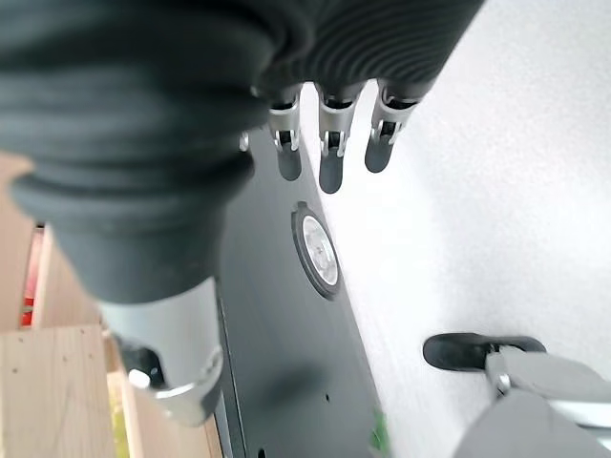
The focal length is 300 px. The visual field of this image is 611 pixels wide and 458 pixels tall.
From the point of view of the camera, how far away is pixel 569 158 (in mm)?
523

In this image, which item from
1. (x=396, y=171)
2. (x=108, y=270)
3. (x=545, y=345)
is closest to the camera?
(x=108, y=270)

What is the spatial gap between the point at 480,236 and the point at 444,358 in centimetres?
23.3

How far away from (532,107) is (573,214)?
0.695ft

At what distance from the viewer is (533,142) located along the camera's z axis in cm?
55.0

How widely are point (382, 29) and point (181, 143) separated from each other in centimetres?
5.1

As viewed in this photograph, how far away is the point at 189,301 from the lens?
2.84 inches

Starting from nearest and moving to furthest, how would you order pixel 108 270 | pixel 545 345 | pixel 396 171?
pixel 108 270 < pixel 545 345 < pixel 396 171

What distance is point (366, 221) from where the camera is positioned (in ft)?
2.146

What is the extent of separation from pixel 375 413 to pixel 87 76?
611mm

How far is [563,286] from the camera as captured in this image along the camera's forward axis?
49.9cm

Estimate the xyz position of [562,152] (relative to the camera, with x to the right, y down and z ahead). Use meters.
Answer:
(0.477, -0.160, 0.529)

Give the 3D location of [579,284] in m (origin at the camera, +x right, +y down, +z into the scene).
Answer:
(0.470, 0.068, 0.489)

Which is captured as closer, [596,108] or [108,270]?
[108,270]

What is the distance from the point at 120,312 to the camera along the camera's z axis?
68mm

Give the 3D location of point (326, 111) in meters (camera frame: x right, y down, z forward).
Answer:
(0.016, -0.061, 0.141)

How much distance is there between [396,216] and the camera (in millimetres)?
628

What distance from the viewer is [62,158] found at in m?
0.048

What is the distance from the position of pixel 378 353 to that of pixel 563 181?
0.451 m

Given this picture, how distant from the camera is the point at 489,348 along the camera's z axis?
50.8cm

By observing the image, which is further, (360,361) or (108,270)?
(360,361)

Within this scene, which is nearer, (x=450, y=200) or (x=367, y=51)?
(x=367, y=51)
